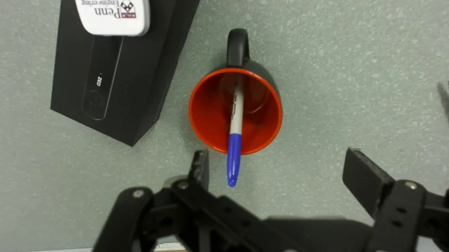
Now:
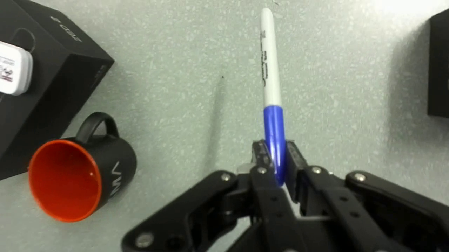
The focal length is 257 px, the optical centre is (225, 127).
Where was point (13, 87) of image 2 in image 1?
[138, 25]
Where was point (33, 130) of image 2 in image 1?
[160, 76]
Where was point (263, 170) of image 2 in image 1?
on the gripper
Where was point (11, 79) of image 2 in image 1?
[134, 16]
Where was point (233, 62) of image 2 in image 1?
out of view
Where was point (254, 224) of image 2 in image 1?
on the gripper
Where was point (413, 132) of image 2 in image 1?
out of view
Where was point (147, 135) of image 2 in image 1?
[273, 46]
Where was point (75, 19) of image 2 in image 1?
out of view
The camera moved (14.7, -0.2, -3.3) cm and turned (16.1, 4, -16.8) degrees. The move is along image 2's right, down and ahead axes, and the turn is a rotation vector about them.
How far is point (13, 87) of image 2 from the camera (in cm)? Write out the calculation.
Same point in image 1: (138, 25)
Lens distortion: small
Without the rotation = (138, 25) rotated by (-16.1, -4, 16.8) degrees = (147, 78)
Shift in x = 147 - 13 = 134 px
Pixels from centre = 147 - 225 = -78 px
Depth = (focal length * move right - pixels from centre * move ahead) / shift = (257 * 14.7 - (-78) * (-3.3)) / 134 = (3777.9 - 257.4) / 134 = 3520.5 / 134 = 26.3 cm
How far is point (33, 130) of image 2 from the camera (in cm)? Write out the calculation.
Same point in image 1: (160, 76)
Lens distortion: small
Without the rotation = (160, 76) rotated by (-16.1, -4, 16.8) degrees = (150, 129)
Shift in x = 150 - 33 = 117 px
Pixels from centre = 150 - 225 = -75 px
Depth = (focal length * move right - pixels from centre * move ahead) / shift = (257 * 14.7 - (-75) * (-3.3)) / 117 = (3777.9 - 247.5) / 117 = 3530.4 / 117 = 30.2 cm
